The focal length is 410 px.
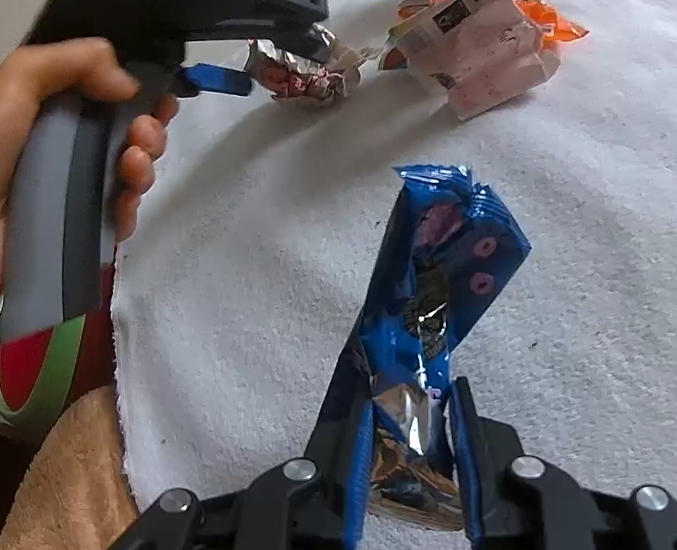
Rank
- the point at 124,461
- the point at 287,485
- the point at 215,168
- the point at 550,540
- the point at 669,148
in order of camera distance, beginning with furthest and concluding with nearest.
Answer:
the point at 215,168
the point at 124,461
the point at 669,148
the point at 287,485
the point at 550,540

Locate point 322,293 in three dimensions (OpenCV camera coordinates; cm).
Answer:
(-0.8, 0.9, 20.6)

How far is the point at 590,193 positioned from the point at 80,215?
0.212m

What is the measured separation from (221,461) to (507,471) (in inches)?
6.29

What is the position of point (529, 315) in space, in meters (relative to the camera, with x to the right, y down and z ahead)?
(0.077, 0.016, 0.155)

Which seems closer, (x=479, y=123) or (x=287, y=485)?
(x=287, y=485)

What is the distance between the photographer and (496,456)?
0.258 ft

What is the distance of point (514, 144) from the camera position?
19.6cm

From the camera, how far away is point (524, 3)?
209 millimetres

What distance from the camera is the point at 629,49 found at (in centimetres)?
19.2

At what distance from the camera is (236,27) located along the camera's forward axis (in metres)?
0.151

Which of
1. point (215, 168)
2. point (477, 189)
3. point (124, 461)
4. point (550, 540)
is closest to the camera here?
point (550, 540)

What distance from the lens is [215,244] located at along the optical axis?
26.3cm

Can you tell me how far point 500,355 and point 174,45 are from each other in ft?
0.603

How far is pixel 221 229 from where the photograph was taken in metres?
0.267

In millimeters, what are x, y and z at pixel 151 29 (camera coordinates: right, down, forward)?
(-73, -89, 121)

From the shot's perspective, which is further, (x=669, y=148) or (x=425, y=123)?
(x=425, y=123)

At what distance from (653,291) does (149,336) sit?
28.3cm

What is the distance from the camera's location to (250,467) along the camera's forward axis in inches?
7.08

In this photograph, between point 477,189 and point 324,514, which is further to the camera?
point 477,189

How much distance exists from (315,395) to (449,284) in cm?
10.0

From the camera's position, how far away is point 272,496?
0.233 feet

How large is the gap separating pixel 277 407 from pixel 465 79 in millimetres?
194
